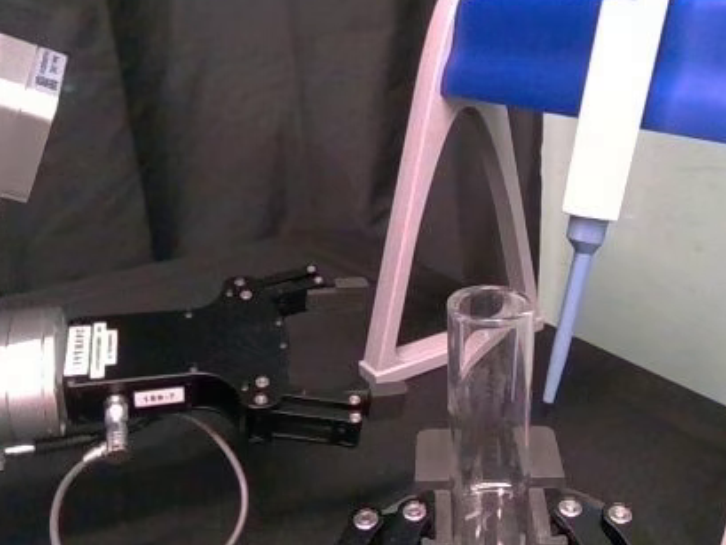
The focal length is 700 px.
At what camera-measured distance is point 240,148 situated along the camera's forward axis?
78.1 centimetres

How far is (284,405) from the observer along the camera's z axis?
0.326 meters

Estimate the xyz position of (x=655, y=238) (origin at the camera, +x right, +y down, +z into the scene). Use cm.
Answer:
(36.3, -4.2, 83.5)

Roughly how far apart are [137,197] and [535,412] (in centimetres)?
46.4

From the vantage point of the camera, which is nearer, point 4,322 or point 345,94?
point 4,322

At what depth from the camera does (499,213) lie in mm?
561

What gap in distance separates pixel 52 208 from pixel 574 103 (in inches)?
20.85

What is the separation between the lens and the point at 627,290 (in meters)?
0.893

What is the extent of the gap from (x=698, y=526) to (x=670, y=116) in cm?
22.9

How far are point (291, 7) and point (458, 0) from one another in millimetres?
342

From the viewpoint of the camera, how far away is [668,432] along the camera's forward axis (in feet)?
1.464

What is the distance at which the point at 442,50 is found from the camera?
1.498 feet

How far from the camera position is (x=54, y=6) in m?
0.629

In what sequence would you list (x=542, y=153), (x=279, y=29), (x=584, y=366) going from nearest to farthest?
(x=584, y=366), (x=279, y=29), (x=542, y=153)

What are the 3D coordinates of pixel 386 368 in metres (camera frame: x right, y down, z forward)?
(0.018, 0.069, 0.516)

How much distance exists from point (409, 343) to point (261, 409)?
0.236m

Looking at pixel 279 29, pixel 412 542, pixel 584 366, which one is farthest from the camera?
pixel 279 29

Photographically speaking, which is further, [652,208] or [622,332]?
[622,332]

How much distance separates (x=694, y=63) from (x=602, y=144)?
0.182ft

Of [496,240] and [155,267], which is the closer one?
[155,267]

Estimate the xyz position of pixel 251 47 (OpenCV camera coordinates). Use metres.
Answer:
(-0.118, -0.240, 0.743)

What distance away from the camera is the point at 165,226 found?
775mm

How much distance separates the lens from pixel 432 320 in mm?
623
